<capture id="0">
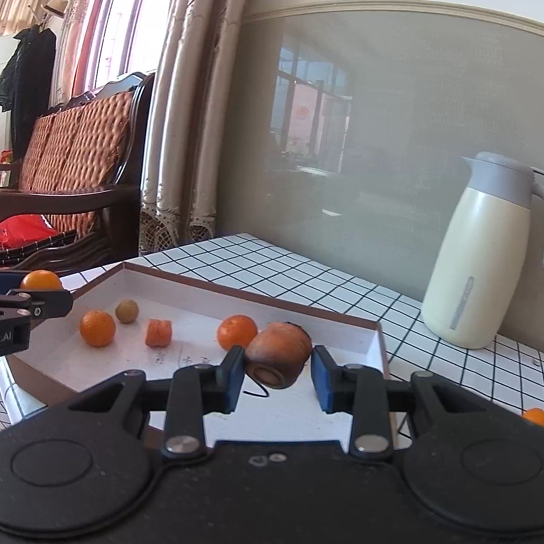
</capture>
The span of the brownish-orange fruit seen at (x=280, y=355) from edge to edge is 2.5 centimetres.
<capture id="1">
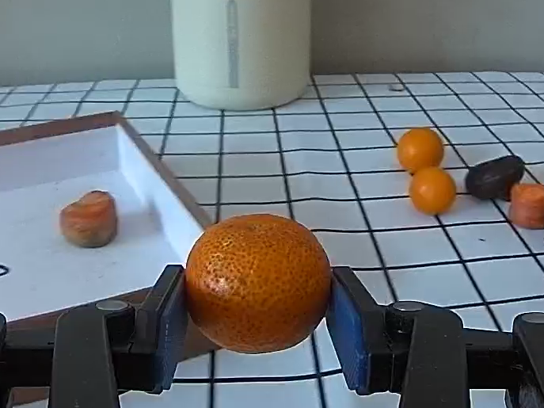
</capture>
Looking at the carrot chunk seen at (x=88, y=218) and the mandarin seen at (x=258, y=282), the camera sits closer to the mandarin.
